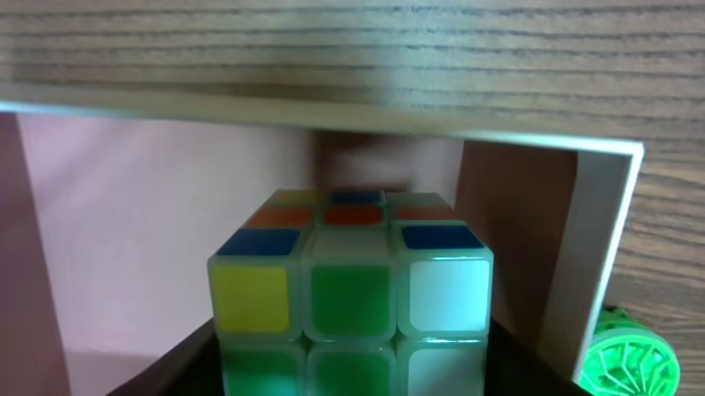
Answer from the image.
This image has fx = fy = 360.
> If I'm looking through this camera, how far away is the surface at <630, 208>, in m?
0.159 meters.
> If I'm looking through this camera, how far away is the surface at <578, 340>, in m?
0.071 meters.
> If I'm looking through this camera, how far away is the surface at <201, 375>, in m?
0.066 meters.
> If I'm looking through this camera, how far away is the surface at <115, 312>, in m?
0.174 meters.
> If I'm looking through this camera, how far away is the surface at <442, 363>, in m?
0.073 meters.
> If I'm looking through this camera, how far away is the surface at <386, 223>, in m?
0.087 meters.
